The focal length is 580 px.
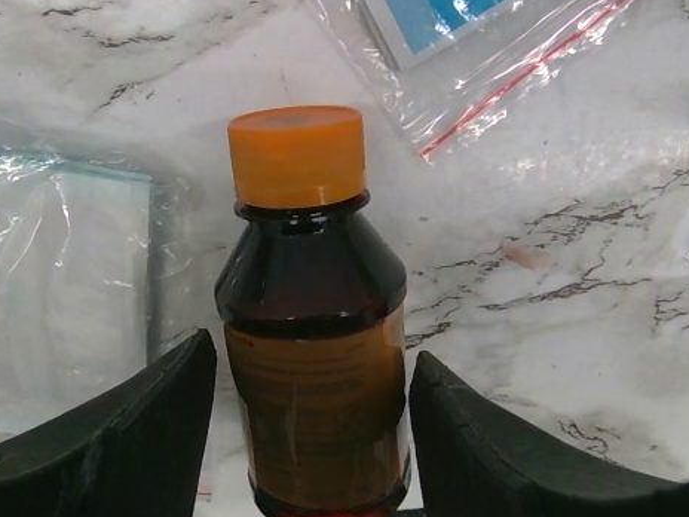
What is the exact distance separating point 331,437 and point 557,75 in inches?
4.00

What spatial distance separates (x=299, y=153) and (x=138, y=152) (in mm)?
56

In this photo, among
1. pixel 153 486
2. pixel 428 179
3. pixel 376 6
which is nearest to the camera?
pixel 153 486

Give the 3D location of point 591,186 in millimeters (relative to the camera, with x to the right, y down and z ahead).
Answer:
(65, -19, 155)

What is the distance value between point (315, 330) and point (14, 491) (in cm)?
6.5

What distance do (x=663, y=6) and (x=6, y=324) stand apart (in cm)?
18.8

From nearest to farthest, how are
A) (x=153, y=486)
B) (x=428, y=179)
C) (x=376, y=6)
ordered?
(x=153, y=486) < (x=376, y=6) < (x=428, y=179)

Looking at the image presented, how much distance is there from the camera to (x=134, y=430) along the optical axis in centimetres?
9.4

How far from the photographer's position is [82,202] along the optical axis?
14.3 centimetres

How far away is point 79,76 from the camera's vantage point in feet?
0.459

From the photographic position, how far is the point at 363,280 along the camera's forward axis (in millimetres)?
121

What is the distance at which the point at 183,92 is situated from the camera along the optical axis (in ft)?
0.467

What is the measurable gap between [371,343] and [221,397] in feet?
0.241

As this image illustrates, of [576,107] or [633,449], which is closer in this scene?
[576,107]

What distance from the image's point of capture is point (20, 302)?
0.157 meters

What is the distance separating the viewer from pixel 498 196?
0.155 meters

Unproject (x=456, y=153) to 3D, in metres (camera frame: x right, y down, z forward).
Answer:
(0.028, -0.027, 0.151)

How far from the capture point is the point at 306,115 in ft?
0.418

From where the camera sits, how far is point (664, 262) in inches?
6.48

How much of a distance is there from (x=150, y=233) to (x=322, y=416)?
0.070m

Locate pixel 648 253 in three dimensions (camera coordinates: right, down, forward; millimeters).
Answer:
(84, -1, 163)

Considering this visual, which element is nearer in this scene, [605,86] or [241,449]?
[605,86]

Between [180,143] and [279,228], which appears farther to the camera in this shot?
[180,143]
